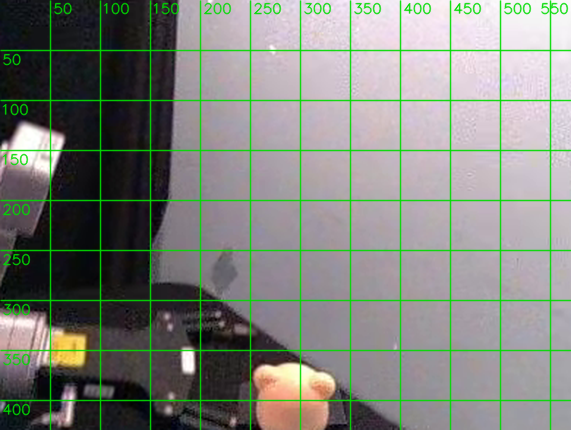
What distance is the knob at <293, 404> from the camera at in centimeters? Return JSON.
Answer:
{"value_cm": 13.8}
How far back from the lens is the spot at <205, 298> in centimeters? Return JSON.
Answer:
{"value_cm": 85.0}
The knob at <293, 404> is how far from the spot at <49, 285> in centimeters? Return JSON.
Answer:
{"value_cm": 89.7}
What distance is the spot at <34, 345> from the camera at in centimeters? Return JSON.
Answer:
{"value_cm": 34.3}
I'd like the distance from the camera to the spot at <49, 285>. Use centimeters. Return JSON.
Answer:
{"value_cm": 94.0}
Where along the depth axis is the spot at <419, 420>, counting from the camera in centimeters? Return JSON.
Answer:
{"value_cm": 58.0}
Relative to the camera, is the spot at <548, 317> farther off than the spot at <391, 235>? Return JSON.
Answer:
{"value": false}
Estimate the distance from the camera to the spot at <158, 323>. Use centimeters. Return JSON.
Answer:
{"value_cm": 39.8}
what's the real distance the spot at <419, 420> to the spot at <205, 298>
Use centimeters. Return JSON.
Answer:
{"value_cm": 37.8}
